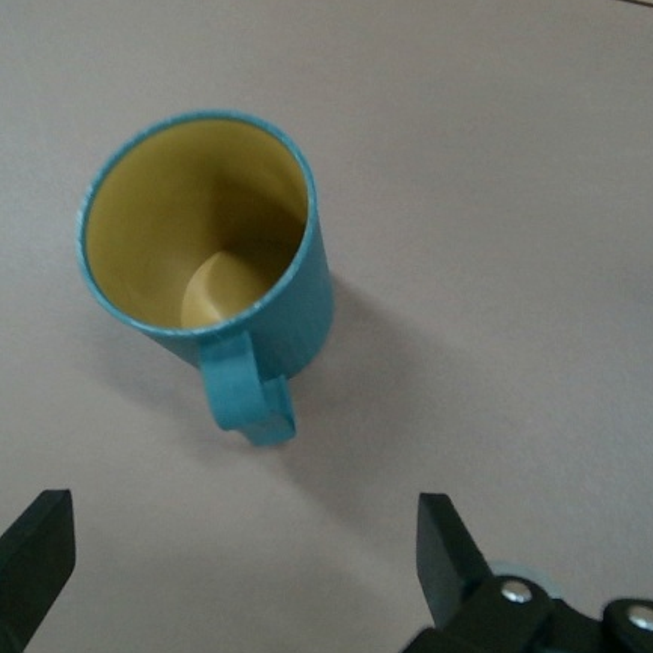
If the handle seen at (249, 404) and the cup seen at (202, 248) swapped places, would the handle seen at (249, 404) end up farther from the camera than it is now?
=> yes
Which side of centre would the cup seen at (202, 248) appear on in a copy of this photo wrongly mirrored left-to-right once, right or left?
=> right
